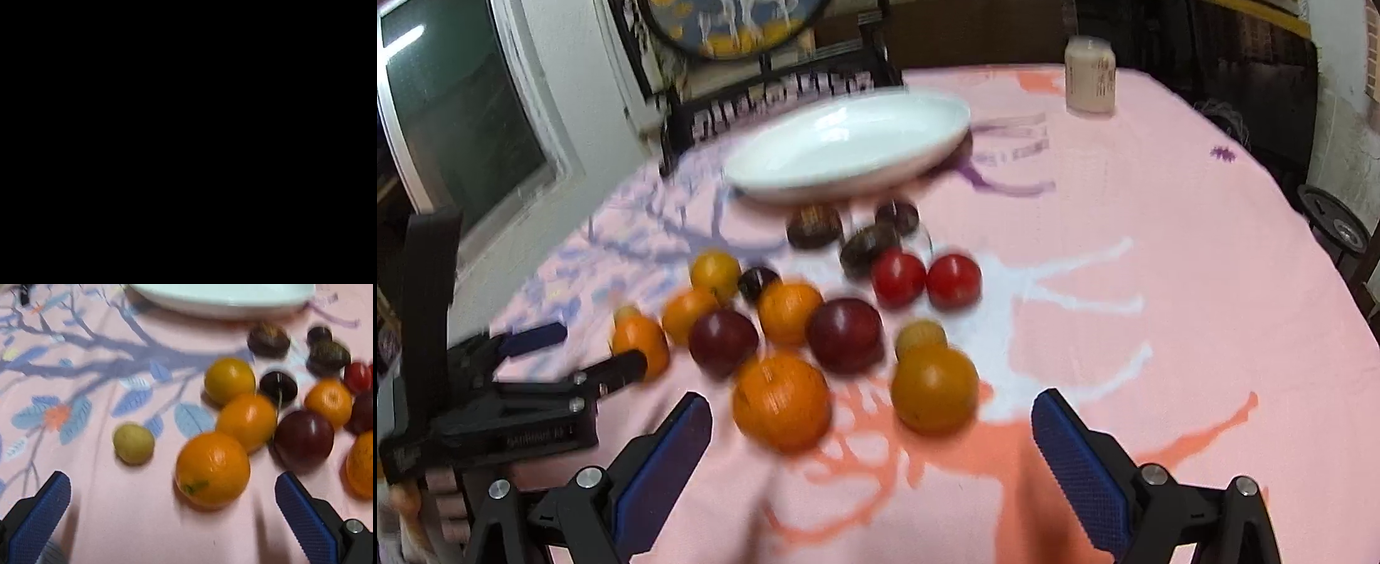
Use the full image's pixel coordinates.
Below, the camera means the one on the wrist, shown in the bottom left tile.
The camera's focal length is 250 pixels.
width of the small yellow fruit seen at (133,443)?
roughly 2.6 centimetres
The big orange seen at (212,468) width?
roughly 3.8 centimetres
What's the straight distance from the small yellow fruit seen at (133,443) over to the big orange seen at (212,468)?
roughly 5.2 centimetres
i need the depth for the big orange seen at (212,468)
roughly 11.5 centimetres
